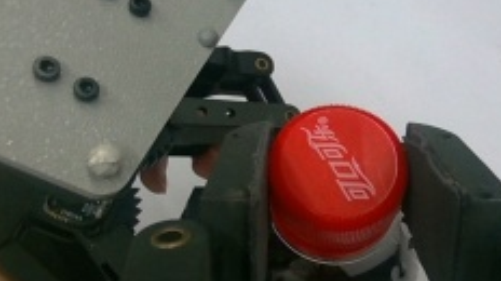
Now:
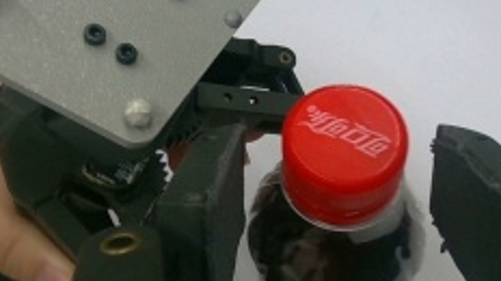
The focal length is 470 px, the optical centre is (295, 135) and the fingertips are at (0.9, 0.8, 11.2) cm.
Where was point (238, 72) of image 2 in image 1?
[211, 82]
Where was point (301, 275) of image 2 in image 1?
out of view
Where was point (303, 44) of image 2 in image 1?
[274, 41]
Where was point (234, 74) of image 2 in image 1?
[207, 84]
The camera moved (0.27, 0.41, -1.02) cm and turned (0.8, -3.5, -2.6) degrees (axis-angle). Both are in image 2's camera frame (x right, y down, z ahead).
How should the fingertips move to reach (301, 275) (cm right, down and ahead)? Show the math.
Same point in image 1: out of view, so can't triangulate
Depth ~ 14.4 cm
Right of the camera = (x - centre x) * depth / focal length = (301 - 295) * 14.4 / 470 = 0.2 cm
Down from the camera = (y - centre y) * depth / focal length = (275 - 135) * 14.4 / 470 = 4.3 cm
From the fingertips = (right, down, depth) - fingertips = (0.2, 4.3, 14.4) - (0.9, 0.8, 11.2) = (-0.7, 3.5, 3.2) cm
Between the fingers? no
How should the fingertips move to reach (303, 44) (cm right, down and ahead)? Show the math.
Same point in image 1: (274, 41)
Lens distortion: small
Without the rotation = (274, 41) rotated by (-0.8, 3.5, 2.6) degrees = (307, 48)
Parallax in x = 307 - 303 = 4 px, too small to triangulate
Depth ~ 36.7 cm
Right of the camera = (x - centre x) * depth / focal length = (303 - 295) * 36.7 / 470 = 0.6 cm
Down from the camera = (y - centre y) * depth / focal length = (44 - 135) * 36.7 / 470 = -7.1 cm
From the fingertips = (right, down, depth) - fingertips = (0.6, -7.1, 36.7) - (0.9, 0.8, 11.2) = (-0.3, -7.9, 25.5) cm
Between the fingers? no
